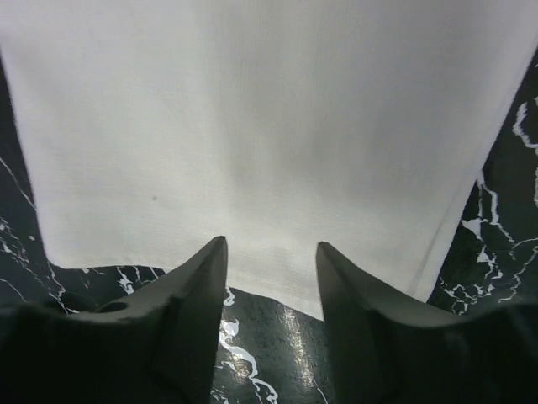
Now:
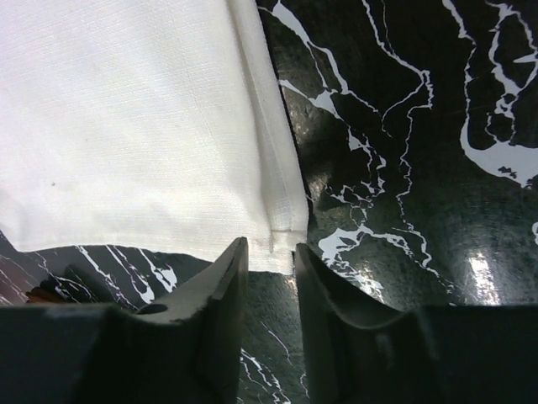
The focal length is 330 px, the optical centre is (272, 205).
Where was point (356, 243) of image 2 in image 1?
hidden
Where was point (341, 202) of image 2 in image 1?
[450, 296]
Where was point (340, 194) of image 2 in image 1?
[452, 290]
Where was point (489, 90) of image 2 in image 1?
out of view
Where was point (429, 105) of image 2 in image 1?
out of view
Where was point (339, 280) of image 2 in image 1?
on the gripper
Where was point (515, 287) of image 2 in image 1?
out of view
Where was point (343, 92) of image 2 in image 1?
[492, 222]
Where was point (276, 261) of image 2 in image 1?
hidden
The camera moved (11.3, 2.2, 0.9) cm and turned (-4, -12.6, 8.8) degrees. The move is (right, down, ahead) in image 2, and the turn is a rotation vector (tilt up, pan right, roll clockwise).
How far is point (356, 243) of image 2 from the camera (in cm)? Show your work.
In image 1: hidden, so can't triangulate
Depth ≈ 16.3 cm
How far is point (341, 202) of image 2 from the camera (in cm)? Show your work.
In image 1: (450, 296)
Lens distortion: small
Without the rotation = (450, 296) rotated by (4, 12.6, -8.8) degrees = (567, 246)
Shift in x = 567 - 341 = 226 px
Pixels from centre = 567 - 272 = 295 px
Depth = (focal length × move right - pixels from centre × move ahead) / shift = (330 × 11.3 - 295 × 0.9) / 226 = (3729 - 265.5) / 226 = 3463.5 / 226 = 15.3 cm
